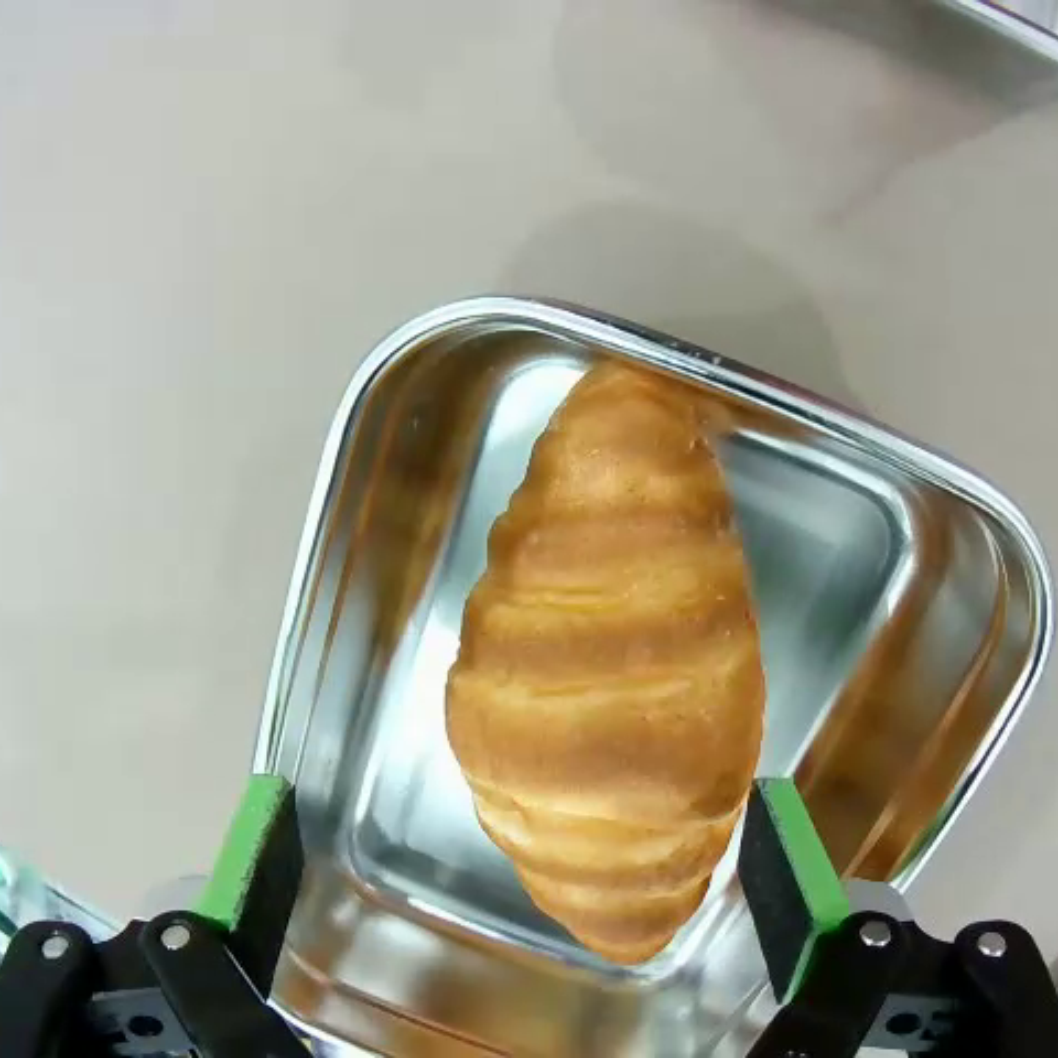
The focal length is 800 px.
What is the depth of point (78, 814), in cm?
25.4
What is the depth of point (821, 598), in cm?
17.2
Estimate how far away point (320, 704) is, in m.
0.16
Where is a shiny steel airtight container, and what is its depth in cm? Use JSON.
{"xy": [355, 508], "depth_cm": 13.9}
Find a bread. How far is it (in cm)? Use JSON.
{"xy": [609, 660], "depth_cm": 14.6}
